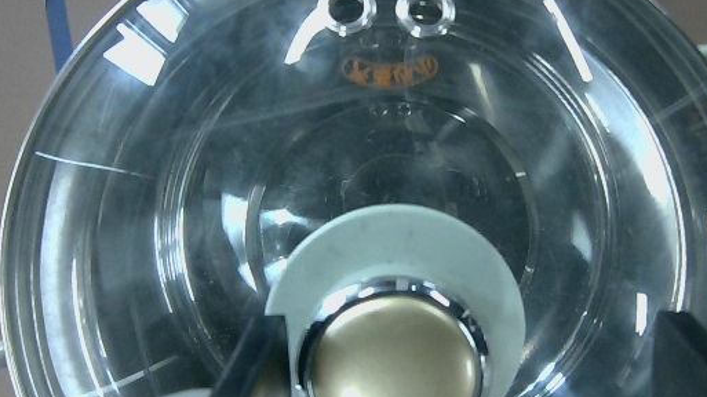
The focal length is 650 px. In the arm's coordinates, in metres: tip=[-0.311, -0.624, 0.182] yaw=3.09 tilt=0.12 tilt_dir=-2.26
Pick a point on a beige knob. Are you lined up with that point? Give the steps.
Beige knob: pixel (394, 368)
Where the gripper would land: (469, 337)
Error right in the image ≈ -0.018 m
Error up in the image ≈ -0.001 m
Image right, in the arm's axes = (cos(yaw), sin(yaw)) = (cos(3.09), sin(3.09)) = (-0.999, 0.052)
Image up, in the arm's axes = (-sin(yaw), cos(yaw)) = (-0.052, -0.999)
Move = error right × image right + error up × image up = -0.018 × (-0.999, 0.052) + (-0.001) × (-0.052, -0.999) = (0.018, 0.000) m
Target = tip + move = (-0.311, -0.624) + (0.018, 0.000) = (-0.293, -0.624) m
Length of the move = √(0.018² + 0.000²) = 0.018 m
Lined up (within 0.02 m)? 0.018 < 0.02, so yes
